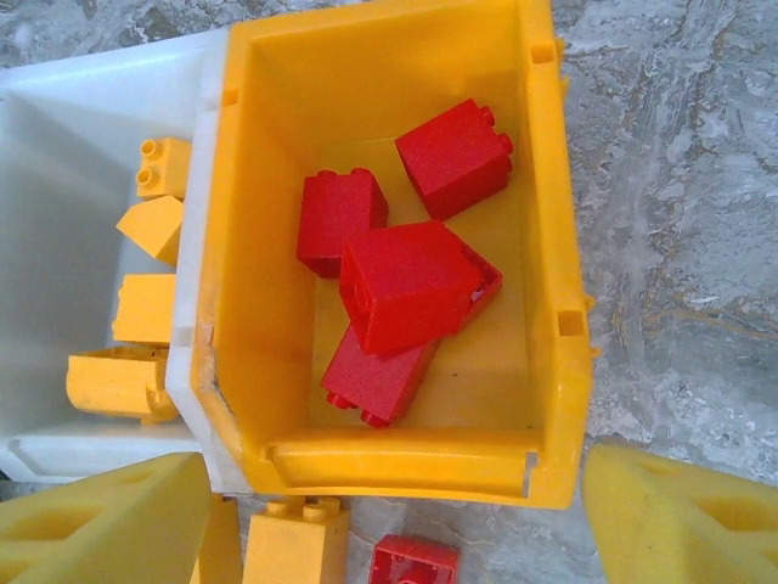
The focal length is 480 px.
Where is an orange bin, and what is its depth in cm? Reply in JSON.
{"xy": [325, 85], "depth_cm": 20.0}
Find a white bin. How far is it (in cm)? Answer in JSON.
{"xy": [77, 116], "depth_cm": 22.5}
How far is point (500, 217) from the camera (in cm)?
22.0
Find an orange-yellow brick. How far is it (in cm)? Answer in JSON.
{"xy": [298, 542], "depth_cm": 17.9}
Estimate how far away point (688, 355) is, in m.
0.191
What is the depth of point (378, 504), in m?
0.206
